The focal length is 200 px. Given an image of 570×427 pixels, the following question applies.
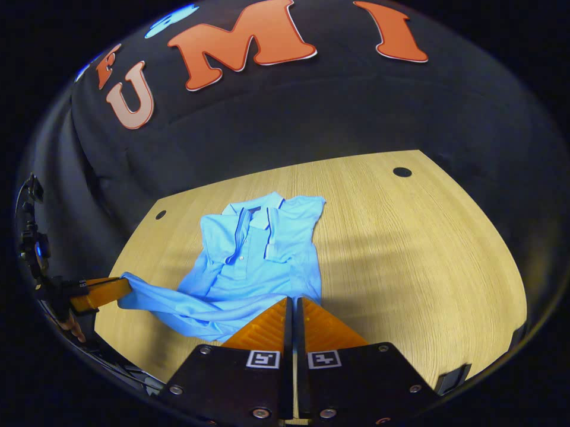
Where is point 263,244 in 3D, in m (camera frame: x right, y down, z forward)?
(-0.041, 0.068, 0.363)

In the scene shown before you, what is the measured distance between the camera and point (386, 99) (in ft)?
1.20

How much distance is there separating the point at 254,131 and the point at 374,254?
46.5 centimetres

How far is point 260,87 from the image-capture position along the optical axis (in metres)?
0.38

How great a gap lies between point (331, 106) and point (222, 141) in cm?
33.1

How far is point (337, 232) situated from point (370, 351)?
29.1 centimetres

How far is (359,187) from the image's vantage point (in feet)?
1.40

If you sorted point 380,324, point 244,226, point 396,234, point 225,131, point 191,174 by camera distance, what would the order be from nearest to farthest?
point 380,324
point 396,234
point 244,226
point 225,131
point 191,174

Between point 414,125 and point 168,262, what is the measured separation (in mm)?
802

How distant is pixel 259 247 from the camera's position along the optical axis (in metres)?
0.36

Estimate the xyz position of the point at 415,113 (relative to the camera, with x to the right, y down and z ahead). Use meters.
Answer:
(0.369, -0.332, 0.376)

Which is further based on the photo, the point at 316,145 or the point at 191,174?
the point at 191,174

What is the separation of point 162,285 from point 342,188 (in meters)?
0.50

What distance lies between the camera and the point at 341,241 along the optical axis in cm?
32.2

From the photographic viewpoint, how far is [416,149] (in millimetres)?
489

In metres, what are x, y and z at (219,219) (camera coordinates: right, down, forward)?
(-0.157, 0.015, 0.441)

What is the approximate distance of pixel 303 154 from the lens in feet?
1.83

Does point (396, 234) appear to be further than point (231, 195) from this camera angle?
No

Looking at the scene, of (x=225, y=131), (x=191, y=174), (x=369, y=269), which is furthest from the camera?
(x=191, y=174)

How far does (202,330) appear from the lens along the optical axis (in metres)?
0.20

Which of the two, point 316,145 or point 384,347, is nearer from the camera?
point 384,347

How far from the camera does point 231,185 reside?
23.72 inches

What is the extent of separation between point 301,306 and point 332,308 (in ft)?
0.48
